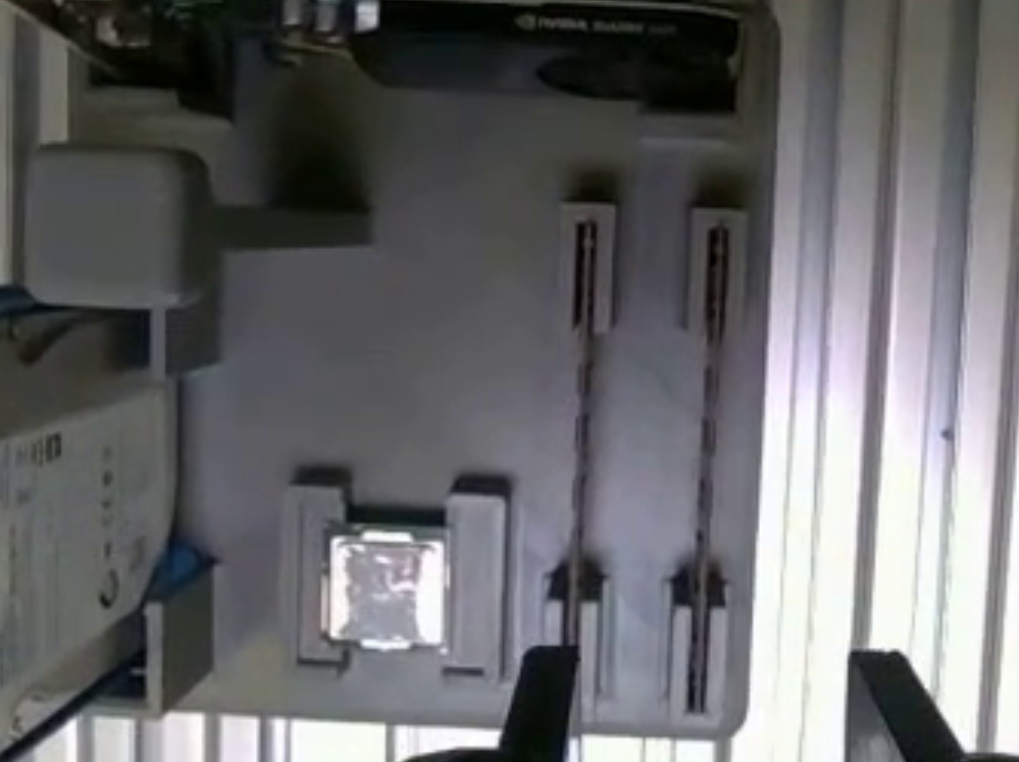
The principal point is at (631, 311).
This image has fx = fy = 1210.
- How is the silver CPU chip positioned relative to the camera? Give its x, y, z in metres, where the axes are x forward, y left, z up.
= (0.347, 0.070, -0.081)
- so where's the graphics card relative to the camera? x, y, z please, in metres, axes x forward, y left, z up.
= (0.274, 0.024, 0.061)
